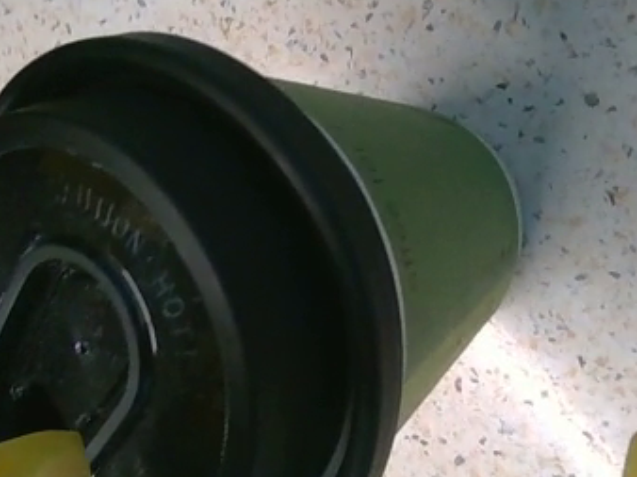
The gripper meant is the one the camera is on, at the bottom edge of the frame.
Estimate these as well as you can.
what's the forward distance to the cup at (445,225) from the fingertips along the gripper's axis
Round it. 5 centimetres.
Should the end effector go left or right so it's aligned with the cup at (445,225)? Right.
